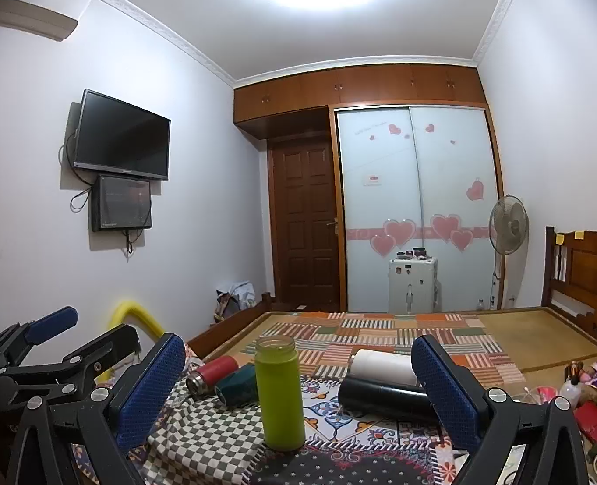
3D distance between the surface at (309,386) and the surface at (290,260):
266.1 cm
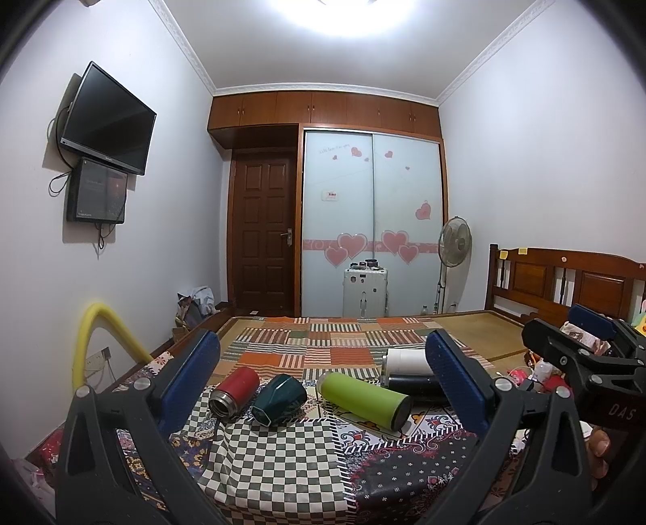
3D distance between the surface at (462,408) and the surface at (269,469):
30.7 cm
